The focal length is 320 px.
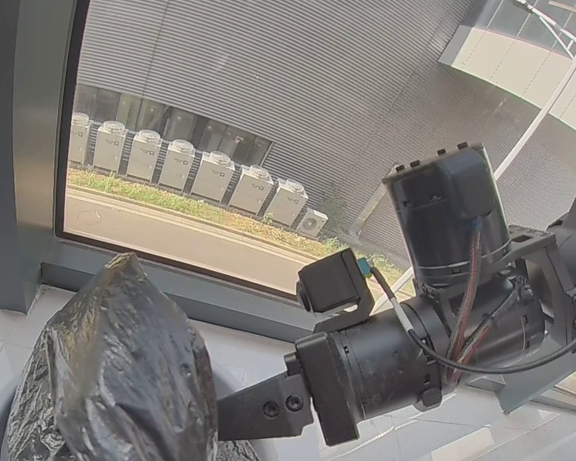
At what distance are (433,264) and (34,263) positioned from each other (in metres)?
0.52

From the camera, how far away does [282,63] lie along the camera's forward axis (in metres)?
0.45

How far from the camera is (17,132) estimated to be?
263 mm

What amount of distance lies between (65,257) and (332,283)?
0.49 metres

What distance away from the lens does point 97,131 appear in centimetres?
42.7

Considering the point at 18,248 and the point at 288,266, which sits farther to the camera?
the point at 288,266

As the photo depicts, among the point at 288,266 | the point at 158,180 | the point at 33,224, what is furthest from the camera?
the point at 288,266

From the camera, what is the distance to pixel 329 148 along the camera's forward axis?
0.53 metres

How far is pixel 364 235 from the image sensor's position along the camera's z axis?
0.65m

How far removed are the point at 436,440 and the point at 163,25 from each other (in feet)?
3.17

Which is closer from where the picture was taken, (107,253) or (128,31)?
(128,31)

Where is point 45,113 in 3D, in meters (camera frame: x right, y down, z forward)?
(-0.280, -0.164, 0.323)

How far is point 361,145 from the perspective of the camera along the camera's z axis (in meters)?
0.54

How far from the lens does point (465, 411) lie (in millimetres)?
831

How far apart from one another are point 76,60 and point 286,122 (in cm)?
30.2

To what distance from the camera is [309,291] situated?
0.587 feet

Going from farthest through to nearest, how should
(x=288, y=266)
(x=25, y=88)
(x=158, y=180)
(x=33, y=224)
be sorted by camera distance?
(x=288, y=266) > (x=158, y=180) > (x=33, y=224) > (x=25, y=88)

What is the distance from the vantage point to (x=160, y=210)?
1.720 ft

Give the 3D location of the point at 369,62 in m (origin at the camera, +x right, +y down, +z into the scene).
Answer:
(0.125, -0.241, 0.466)

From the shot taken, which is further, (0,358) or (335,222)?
(335,222)

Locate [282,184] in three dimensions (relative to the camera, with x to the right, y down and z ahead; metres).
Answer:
(-0.008, -0.076, 0.549)

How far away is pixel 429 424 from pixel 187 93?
0.86 metres

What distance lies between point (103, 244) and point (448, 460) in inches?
36.05
